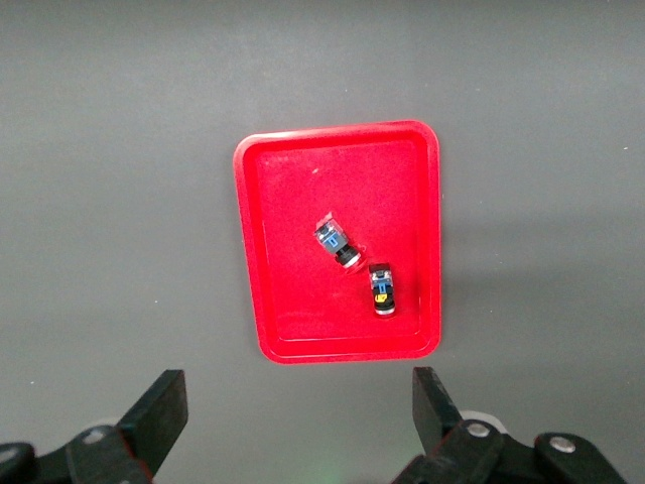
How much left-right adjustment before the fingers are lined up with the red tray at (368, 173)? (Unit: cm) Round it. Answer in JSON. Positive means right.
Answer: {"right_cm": 7}
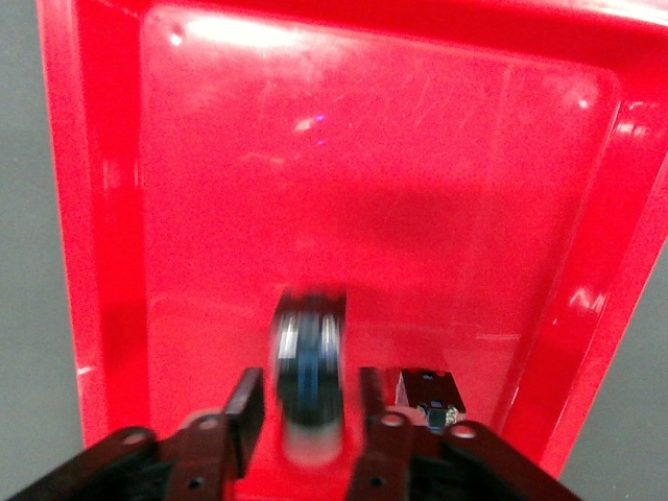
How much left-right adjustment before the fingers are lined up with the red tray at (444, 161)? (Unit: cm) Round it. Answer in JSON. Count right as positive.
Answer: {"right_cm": 6}
